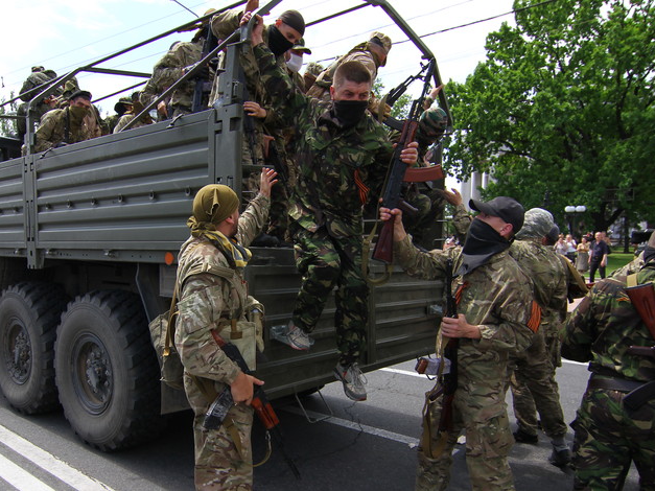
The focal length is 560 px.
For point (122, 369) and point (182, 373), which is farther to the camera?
point (122, 369)

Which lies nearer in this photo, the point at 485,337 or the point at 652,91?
the point at 485,337

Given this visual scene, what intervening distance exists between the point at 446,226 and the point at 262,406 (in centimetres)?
305

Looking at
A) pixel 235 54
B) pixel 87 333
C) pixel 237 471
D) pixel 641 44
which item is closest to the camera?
pixel 237 471

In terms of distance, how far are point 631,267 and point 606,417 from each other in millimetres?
765

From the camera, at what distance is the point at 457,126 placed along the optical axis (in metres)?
30.0

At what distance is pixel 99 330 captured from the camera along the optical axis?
3670 mm

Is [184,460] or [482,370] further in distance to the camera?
[184,460]

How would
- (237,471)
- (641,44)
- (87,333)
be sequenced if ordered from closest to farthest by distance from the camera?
(237,471) → (87,333) → (641,44)

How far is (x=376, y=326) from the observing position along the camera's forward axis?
377 cm

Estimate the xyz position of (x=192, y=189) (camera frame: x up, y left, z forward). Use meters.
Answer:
(0.32, 0.77, 3.18)

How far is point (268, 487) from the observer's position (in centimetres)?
345

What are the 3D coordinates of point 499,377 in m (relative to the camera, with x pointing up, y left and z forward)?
(-0.65, -0.85, 2.87)

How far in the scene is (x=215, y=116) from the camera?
121 inches

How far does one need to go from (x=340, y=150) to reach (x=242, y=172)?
57cm

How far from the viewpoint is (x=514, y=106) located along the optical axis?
2769cm

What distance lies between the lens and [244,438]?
268 cm

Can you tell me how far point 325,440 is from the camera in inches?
169

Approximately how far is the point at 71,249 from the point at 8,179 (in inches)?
50.5

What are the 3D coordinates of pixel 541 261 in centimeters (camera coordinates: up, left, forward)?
(-11, -142, 389)

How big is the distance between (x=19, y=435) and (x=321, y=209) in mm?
2992

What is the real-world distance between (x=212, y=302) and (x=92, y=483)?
174 centimetres

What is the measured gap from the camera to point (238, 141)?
2.98m
